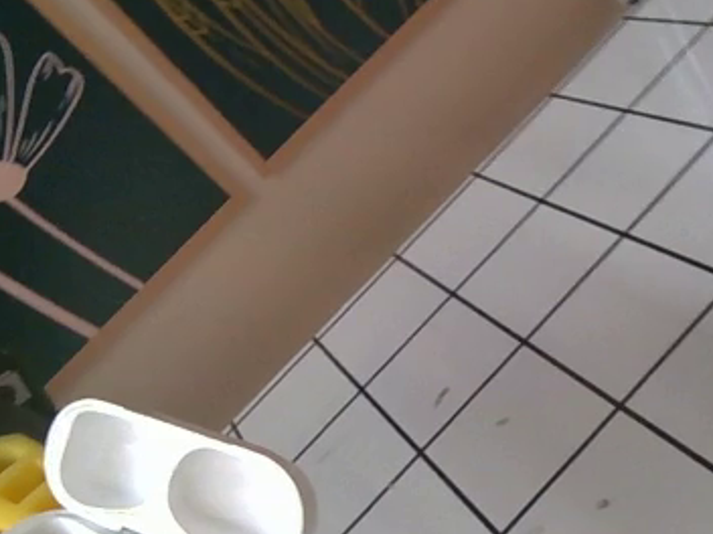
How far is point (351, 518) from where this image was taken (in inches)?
20.32

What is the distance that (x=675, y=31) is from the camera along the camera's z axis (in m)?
0.654

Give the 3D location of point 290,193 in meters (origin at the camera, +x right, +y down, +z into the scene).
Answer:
(-0.056, -0.064, 0.735)

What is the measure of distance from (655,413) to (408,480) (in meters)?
0.169

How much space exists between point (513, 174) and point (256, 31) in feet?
0.790

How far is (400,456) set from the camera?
20.70 inches

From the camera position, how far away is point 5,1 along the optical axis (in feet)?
2.043

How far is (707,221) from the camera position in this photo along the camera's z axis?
1.589 ft

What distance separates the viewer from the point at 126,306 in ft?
2.320

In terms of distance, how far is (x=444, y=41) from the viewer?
0.754 meters

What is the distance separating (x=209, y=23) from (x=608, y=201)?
34.7cm

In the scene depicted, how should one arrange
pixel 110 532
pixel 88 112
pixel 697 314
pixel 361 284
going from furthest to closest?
1. pixel 361 284
2. pixel 88 112
3. pixel 697 314
4. pixel 110 532

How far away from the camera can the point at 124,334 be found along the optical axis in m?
0.712

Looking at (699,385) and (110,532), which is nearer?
(110,532)

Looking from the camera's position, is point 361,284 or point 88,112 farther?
point 361,284

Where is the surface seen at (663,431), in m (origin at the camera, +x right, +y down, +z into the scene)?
(0.163, 0.087, 0.404)

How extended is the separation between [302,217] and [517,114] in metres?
0.217

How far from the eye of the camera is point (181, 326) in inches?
28.62

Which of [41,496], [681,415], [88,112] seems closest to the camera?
[41,496]

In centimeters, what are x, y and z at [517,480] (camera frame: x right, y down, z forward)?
(9.3, 12.3, 44.6)

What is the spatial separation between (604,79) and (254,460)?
0.618 metres

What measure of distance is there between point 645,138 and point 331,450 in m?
0.326

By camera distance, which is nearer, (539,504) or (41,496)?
(41,496)
